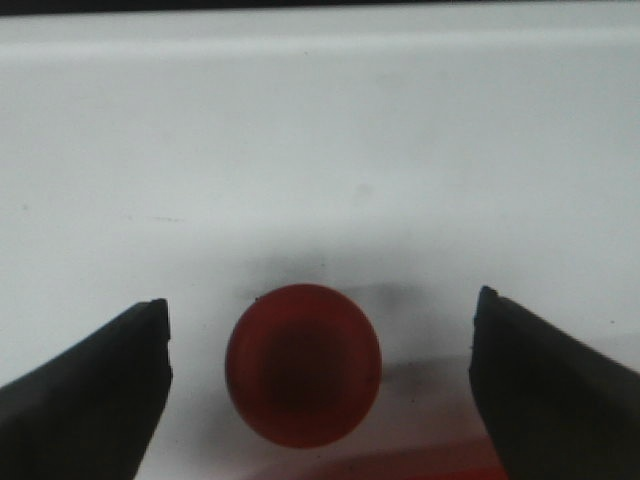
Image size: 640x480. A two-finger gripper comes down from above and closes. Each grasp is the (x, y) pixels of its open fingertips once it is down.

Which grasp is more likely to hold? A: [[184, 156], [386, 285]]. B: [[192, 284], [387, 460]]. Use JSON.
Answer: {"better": "B", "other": "slips"}

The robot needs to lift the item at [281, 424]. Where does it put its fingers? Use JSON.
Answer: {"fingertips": [[209, 415], [382, 297]]}

